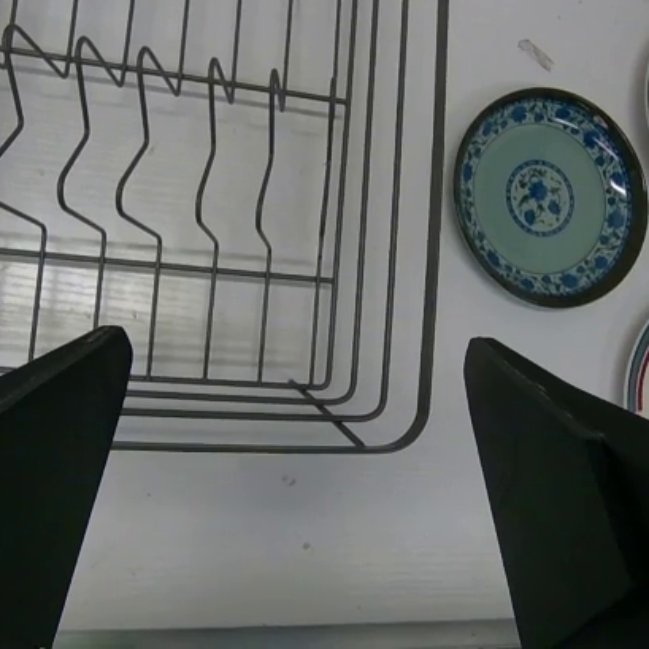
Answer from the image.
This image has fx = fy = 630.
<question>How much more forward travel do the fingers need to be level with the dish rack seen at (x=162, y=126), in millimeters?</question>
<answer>220</answer>
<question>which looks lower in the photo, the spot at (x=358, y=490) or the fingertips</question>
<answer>the spot at (x=358, y=490)</answer>
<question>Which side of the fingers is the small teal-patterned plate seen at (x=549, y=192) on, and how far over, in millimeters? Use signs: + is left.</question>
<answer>-164</answer>
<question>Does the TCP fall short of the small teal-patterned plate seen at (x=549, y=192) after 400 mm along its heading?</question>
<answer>no</answer>
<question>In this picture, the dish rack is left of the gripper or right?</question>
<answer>left</answer>
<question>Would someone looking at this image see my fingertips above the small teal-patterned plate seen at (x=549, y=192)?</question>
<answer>no</answer>
